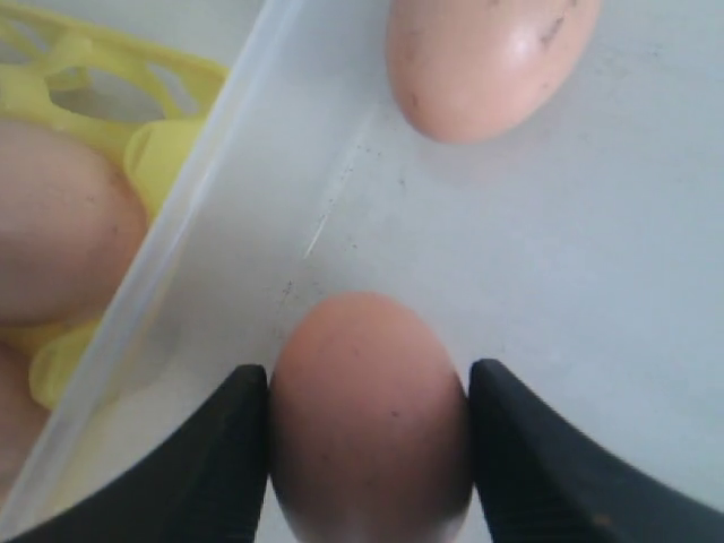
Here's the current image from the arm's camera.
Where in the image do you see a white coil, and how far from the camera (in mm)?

I don't see a white coil.

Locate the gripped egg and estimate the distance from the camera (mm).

(368, 385), 101 millimetres

